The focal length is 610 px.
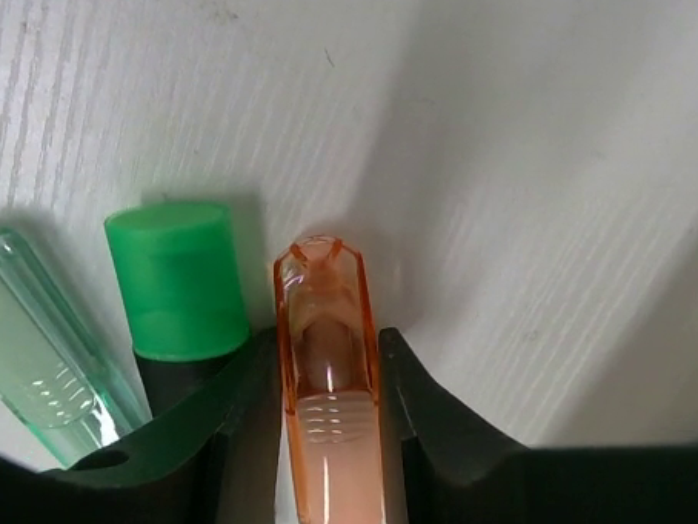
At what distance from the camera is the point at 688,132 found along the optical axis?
132 mm

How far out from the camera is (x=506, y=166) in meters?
0.134

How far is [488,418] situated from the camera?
0.165 meters

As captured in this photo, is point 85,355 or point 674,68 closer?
point 674,68

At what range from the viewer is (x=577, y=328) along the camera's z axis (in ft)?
0.501

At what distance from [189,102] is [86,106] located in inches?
0.84

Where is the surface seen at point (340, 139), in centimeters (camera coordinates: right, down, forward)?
(-0.2, -2.6, 13.1)

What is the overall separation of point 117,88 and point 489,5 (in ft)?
0.253

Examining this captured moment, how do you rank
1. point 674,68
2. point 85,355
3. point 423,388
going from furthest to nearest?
point 85,355 → point 674,68 → point 423,388

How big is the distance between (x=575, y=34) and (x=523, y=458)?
0.366 feet

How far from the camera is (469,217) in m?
0.139

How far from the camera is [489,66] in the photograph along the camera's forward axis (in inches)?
4.91

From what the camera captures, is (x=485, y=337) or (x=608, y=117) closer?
(x=608, y=117)

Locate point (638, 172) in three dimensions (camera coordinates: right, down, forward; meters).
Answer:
(0.065, -0.020, 0.135)

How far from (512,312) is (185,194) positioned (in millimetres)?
83

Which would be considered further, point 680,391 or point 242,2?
point 680,391

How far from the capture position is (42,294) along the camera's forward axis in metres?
0.139

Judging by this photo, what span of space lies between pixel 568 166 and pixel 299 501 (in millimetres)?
101

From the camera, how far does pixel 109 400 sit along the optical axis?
5.99 inches

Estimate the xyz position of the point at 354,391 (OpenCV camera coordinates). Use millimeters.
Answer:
(1, 29, 135)

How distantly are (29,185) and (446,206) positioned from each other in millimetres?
92

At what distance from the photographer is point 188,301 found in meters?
0.129

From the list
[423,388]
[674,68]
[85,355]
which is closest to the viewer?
[423,388]
